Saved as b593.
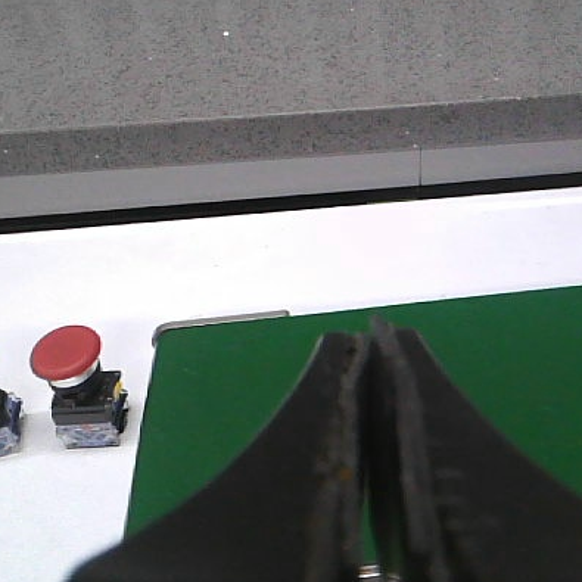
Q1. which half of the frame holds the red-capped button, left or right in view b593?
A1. left

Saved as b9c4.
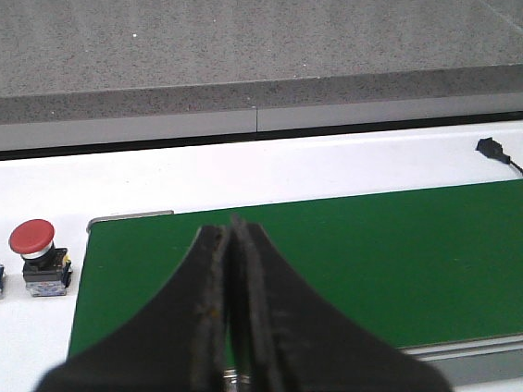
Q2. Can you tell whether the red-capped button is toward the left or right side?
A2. left

